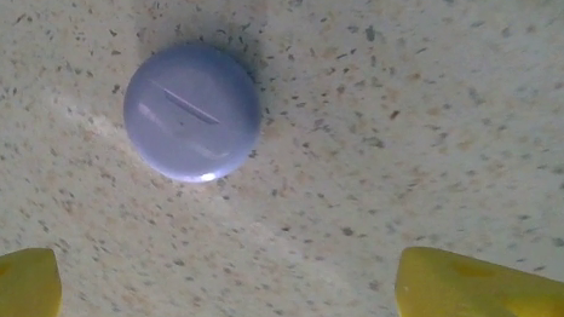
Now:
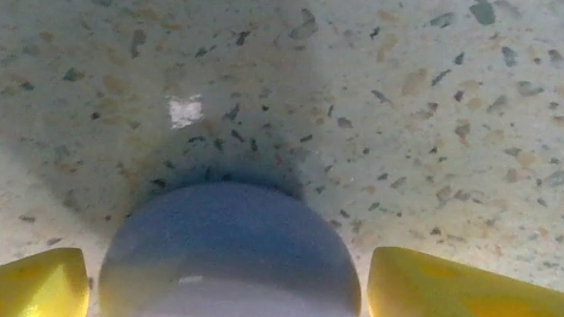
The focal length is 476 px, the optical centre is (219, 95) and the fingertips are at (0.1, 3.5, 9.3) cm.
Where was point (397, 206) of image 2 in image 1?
[294, 119]
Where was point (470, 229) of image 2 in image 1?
[322, 152]
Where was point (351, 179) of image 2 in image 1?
[279, 91]
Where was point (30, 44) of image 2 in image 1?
out of view
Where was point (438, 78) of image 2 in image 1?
[341, 56]
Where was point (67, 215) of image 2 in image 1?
[133, 41]
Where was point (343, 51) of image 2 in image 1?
[306, 21]
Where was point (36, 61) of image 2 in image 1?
out of view
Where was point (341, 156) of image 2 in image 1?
[281, 75]
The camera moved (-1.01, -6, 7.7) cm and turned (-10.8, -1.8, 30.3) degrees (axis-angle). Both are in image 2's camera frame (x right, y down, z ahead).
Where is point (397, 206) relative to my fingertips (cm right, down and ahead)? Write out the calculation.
Same point in image 1: (294, 119)
Lens distortion: small
Corrected for the turn = (294, 119) rotated by (10.8, 1.8, -30.3) degrees = (288, -13)
Parallax in y = -13 − 206 = -219 px
Pixels from centre = -13 − 95 = -108 px
Depth = (focal length × move down − pixels from centre × move ahead) ÷ parallax = (476 × (-6) − (-108) × 7.7) ÷ (-219) = (-2856 − (-831.6)) ÷ (-219) = -2024.4 ÷ (-219) = 9.2 cm
Right of the camera = (x − centre x) × depth ÷ focal length = (397 − 219) × 9.2 ÷ 476 = 3.4 cm
Down from the camera = (y − centre y) × depth ÷ focal length = (206 − 95) × 9.2 ÷ 476 = 2.1 cm
From the fingertips = (right, down, depth) − fingertips = (3.4, 2.1, 9.2) − (0.1, 3.5, 9.3) = (3.3, -1.4, -0.1) cm
If I closed now, would that point be between the fingertips? maybe
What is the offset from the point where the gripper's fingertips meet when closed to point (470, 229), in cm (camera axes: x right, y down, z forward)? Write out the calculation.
Same point in image 1: (322, 152)
Lens distortion: small
Corrected for the turn = (322, 152) rotated by (10.8, 1.8, -30.3) degrees = (329, 2)
Parallax in y = 2 − 229 = -227 px
Pixels from centre = 2 − 95 = -93 px
Depth = (focal length × move down − pixels from centre × move ahead) ÷ parallax = (476 × (-6) − (-93) × 7.7) ÷ (-227) = (-2856 − (-716.1)) ÷ (-227) = -2139.9 ÷ (-227) = 9.4 cm
Right of the camera = (x − centre x) × depth ÷ focal length = (470 − 219) × 9.4 ÷ 476 = 5.0 cm
Down from the camera = (y − centre y) × depth ÷ focal length = (229 − 95) × 9.4 ÷ 476 = 2.6 cm
From the fingertips = (right, down, depth) − fingertips = (5.0, 2.6, 9.4) − (0.1, 3.5, 9.3) = (4.9, -0.9, 0.1) cm
If I closed now, would that point be between the fingertips? maybe
